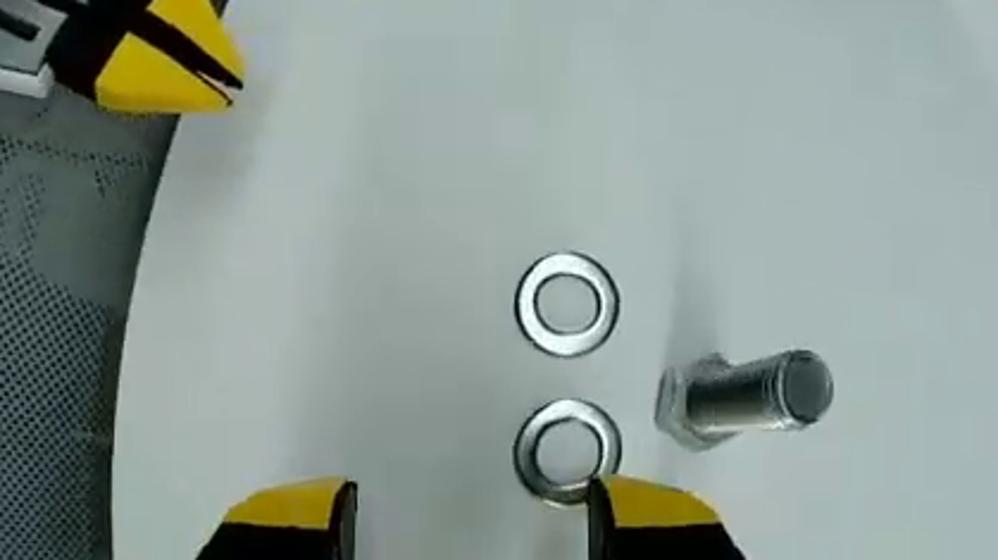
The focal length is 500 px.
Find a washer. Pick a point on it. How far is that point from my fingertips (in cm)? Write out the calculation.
Where the fingertips would meet: pixel (488, 467), depth ≈ 12.8 cm
Washer: pixel (553, 265), depth ≈ 17.6 cm
Ahead = object depth - fingertip depth = 17.6 - 12.8 = 4.8 cm
Right of the fingertips ≈ 2.7 cm
Down from the fingertips ≈ -5.4 cm
Total distance = sqrt(ahead^2 + right^2 + down^2) = sqrt(4.8^2 + 2.7^2 + (-5.4)^2) = 7.7 cm
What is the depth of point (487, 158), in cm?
19.2
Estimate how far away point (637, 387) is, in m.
0.160
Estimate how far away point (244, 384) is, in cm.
17.1
